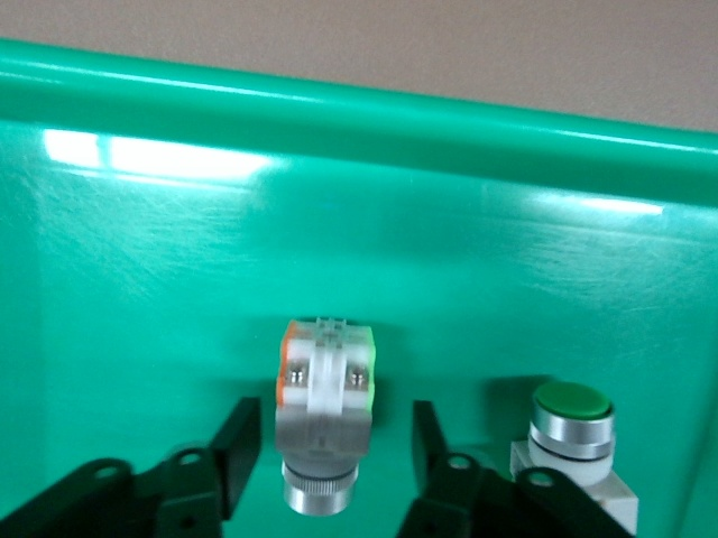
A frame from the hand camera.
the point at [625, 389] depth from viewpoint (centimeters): 17.8
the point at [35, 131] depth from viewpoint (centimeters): 14.7
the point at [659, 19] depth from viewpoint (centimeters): 15.0
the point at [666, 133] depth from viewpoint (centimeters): 13.2
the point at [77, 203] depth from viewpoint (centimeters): 15.3
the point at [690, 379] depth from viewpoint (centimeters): 17.8
